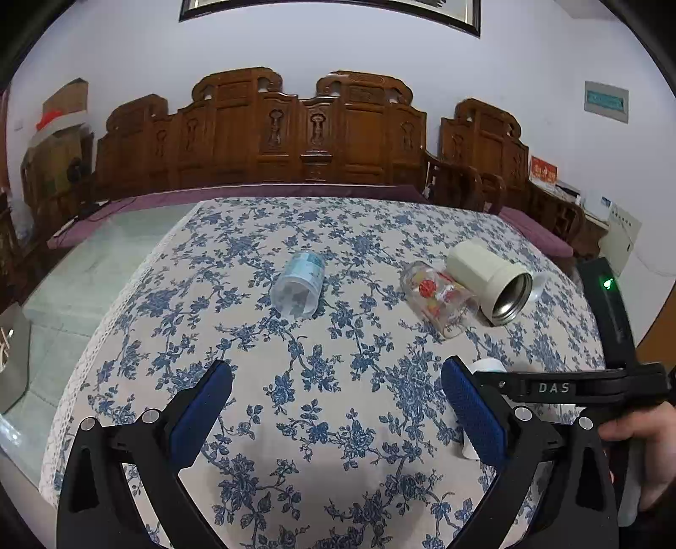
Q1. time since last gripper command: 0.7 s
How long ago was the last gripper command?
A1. The last gripper command was 0.7 s ago.

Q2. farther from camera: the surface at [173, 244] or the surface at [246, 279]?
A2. The surface at [173, 244].

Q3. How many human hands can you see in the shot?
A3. There is one hand visible, at the right edge.

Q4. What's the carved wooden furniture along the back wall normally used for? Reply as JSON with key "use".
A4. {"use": "sitting"}

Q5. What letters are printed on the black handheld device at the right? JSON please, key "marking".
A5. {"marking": "DAS"}

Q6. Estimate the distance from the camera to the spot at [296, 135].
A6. 1180 mm.

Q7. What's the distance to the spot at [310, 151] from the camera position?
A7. 1221 mm.

